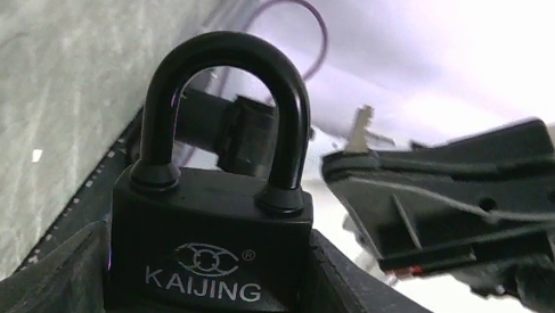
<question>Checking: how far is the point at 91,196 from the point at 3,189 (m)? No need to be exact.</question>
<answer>Around 0.13 m, point to point.</answer>
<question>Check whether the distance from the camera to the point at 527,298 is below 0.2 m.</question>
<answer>nope</answer>
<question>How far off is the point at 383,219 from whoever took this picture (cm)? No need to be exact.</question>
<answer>That's 27 cm.</answer>
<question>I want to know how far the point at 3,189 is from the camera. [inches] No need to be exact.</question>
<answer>Its depth is about 12 in.</answer>
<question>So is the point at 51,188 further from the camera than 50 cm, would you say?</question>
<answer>nope</answer>
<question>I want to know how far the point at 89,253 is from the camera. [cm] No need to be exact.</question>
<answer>Maybe 11 cm.</answer>
